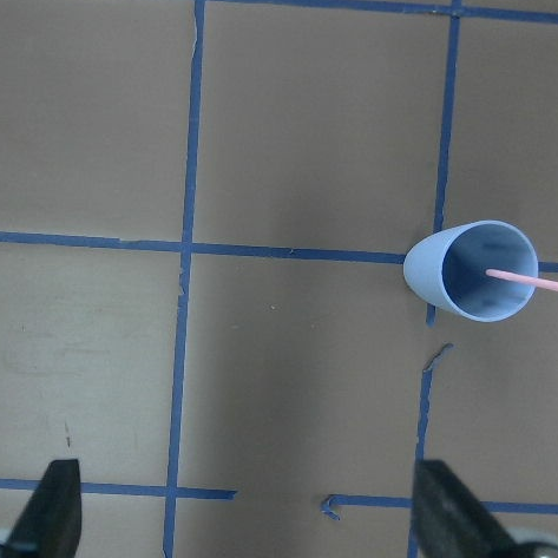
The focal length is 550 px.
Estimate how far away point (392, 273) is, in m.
0.53
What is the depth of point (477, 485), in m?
0.54
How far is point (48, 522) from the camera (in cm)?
11.7
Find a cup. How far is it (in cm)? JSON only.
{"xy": [460, 274], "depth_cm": 52.2}
